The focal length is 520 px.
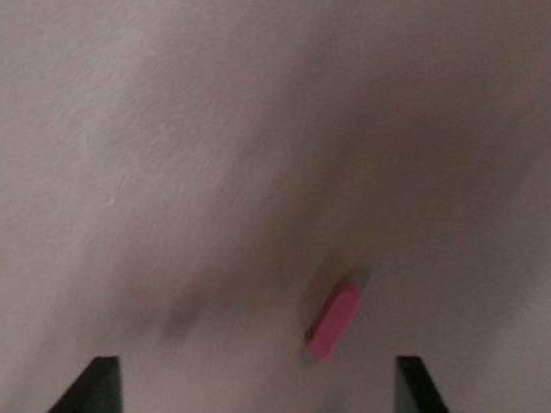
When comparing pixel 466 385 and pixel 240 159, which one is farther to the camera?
pixel 466 385

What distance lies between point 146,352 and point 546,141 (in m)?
0.164

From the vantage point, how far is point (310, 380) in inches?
7.82

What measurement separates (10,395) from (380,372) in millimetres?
136

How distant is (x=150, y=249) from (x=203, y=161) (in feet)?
0.119

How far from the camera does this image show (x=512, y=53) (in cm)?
17.4

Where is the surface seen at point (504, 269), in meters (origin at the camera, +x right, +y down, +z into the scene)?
(0.086, 0.024, 0.193)

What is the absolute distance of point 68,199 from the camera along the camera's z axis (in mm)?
177

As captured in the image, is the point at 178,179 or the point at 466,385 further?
the point at 466,385

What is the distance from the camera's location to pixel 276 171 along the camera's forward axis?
0.179 m

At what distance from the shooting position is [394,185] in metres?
0.183

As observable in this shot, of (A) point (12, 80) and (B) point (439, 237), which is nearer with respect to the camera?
(A) point (12, 80)

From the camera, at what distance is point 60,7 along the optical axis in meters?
0.162

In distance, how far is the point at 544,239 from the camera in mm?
191

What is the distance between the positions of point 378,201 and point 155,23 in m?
0.097

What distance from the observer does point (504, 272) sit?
0.193 metres

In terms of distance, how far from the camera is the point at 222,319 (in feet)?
0.625

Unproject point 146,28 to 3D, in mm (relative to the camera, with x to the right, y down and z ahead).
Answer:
(-42, -58, 166)

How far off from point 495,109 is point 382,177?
47 mm

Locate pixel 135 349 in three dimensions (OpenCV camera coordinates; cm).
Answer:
(-5.1, 5.2, 19.1)
